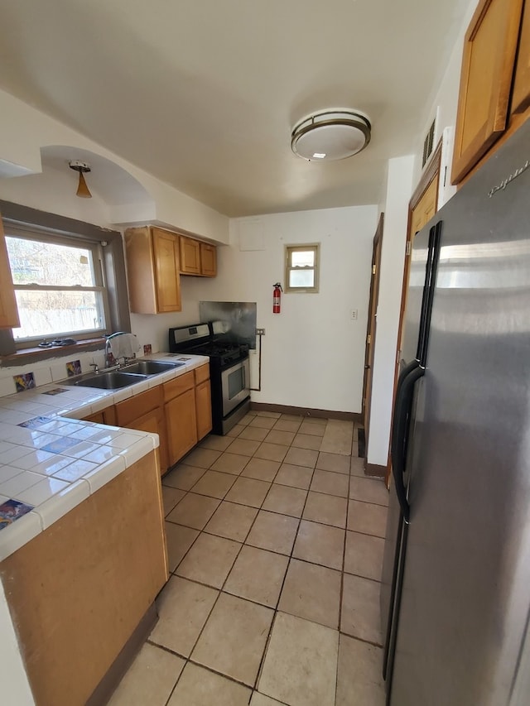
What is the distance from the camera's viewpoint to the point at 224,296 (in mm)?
3713

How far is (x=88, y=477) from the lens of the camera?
39.6 inches

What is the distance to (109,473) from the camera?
1.08 meters

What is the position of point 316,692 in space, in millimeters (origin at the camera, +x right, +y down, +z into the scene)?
(203, 1334, 1140)

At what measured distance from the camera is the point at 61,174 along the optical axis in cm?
206

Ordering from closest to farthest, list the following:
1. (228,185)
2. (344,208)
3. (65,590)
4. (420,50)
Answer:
(65,590)
(420,50)
(228,185)
(344,208)

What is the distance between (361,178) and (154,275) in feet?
6.27

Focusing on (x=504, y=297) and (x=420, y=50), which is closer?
(x=504, y=297)

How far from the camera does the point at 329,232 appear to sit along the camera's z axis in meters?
3.21

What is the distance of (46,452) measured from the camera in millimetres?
1165

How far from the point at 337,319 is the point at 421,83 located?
2201 millimetres

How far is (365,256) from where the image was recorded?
3.15 m

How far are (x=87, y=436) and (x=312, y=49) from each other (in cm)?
185

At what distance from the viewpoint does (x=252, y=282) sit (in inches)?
141

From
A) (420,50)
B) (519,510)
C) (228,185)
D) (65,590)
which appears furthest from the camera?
(228,185)

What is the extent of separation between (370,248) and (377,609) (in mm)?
2986

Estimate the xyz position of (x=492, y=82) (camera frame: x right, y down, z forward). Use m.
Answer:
(0.53, -0.63, 0.67)

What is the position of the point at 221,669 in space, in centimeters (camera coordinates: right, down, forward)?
(-18, 132, 121)

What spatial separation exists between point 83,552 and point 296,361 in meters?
2.84

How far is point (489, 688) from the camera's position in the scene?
390 millimetres

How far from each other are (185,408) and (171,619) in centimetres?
145

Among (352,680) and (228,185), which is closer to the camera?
(352,680)

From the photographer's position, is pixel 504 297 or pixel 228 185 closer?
pixel 504 297
